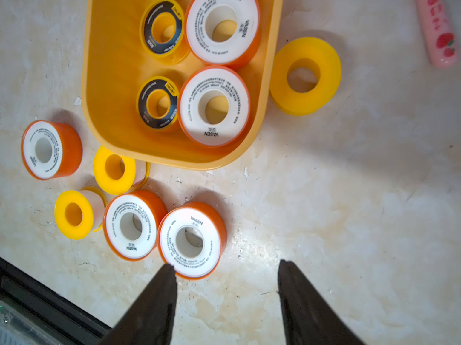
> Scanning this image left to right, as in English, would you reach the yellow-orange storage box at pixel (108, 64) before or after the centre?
before
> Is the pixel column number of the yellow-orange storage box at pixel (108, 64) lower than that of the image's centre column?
yes
